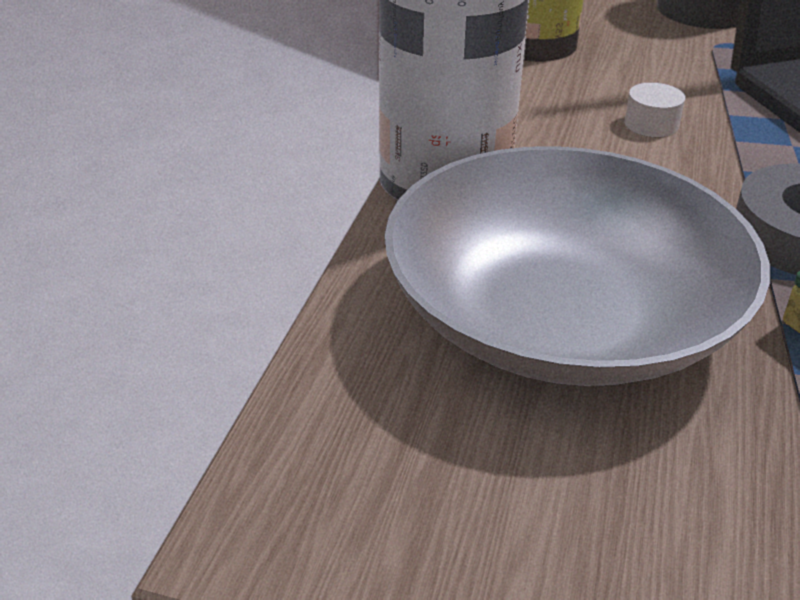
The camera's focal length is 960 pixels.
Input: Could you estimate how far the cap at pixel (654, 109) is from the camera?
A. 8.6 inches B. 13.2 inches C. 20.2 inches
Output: C
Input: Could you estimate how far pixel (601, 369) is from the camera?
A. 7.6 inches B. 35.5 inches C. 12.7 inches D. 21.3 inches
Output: C
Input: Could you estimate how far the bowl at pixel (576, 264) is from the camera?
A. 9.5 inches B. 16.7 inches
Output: B
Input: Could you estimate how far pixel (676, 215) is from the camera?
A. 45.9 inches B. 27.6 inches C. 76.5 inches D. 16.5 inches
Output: D
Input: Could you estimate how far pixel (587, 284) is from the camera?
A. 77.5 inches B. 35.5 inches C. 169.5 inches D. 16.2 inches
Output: D
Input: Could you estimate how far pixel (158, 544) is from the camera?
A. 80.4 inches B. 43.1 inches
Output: B
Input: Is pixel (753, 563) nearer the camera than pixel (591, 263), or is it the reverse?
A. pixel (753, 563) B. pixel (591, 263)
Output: A
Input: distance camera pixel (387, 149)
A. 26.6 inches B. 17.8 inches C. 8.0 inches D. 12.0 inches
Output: B
